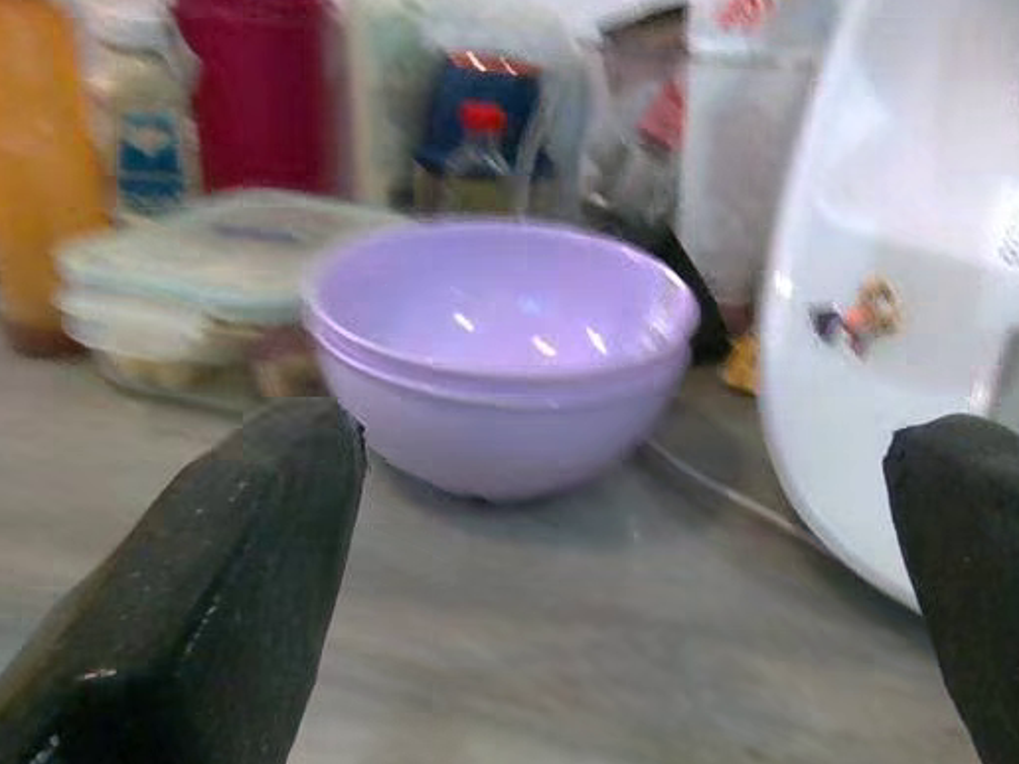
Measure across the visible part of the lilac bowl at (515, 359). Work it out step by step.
Physical size ≈ 12.7 cm
Endpoints: (318, 359), (688, 359)
Size in the image = 688 − 318 = 370 px
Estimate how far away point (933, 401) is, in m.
0.256
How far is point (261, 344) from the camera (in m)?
0.323
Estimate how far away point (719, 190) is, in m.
0.444
